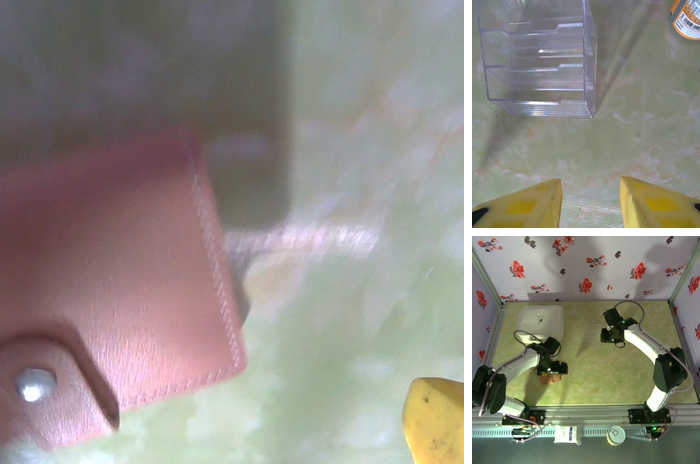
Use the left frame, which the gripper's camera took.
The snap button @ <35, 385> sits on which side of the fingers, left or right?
left

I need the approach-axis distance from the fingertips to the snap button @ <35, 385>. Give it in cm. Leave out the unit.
0.9

